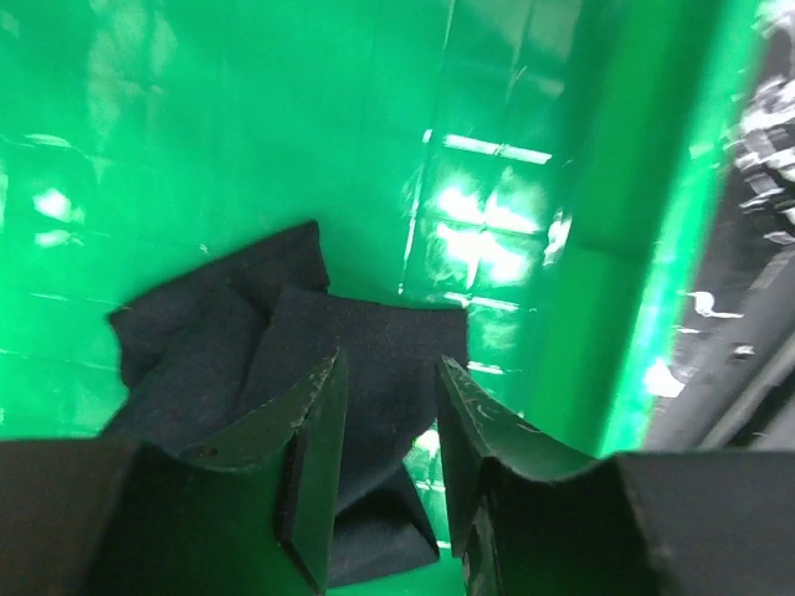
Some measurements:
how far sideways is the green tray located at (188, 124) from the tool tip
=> 7.5 cm to the left
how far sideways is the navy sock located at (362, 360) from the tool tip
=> 1.2 cm to the left
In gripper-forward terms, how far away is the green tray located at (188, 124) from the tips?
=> Approx. 7.9 cm
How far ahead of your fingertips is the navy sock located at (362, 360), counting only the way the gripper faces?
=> Approx. 1.6 cm
